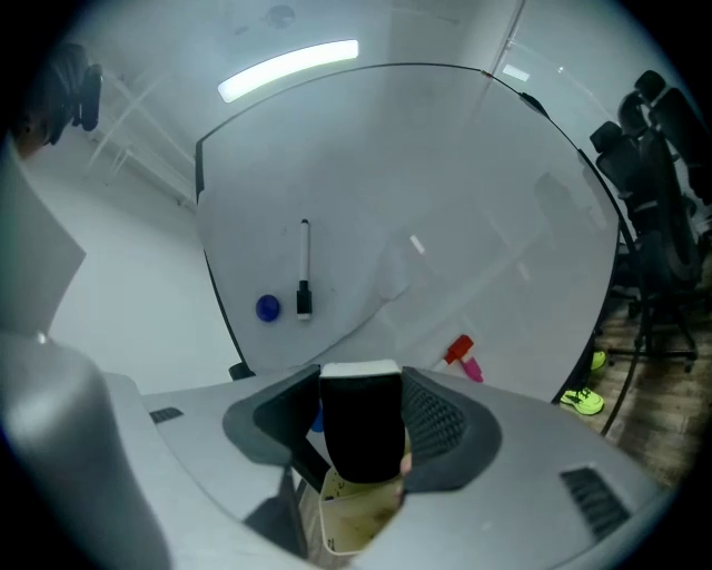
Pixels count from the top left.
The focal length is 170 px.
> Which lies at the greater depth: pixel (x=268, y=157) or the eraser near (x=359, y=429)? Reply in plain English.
Of the two, pixel (x=268, y=157) and the eraser near (x=359, y=429), the farther is pixel (x=268, y=157).
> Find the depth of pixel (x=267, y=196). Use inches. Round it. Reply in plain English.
Pixel (x=267, y=196) appears at a camera distance of 8 in.
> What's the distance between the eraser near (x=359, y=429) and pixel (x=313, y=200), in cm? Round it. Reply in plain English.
Measured in 3D, the distance from the eraser near (x=359, y=429) to pixel (x=313, y=200) is 23 cm.
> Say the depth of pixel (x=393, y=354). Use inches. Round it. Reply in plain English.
The range from the camera to pixel (x=393, y=354) is 7 in.
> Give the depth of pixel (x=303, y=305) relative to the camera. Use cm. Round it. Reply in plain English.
Pixel (x=303, y=305) is at a depth of 17 cm.
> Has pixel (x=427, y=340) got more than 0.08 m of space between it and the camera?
Yes.
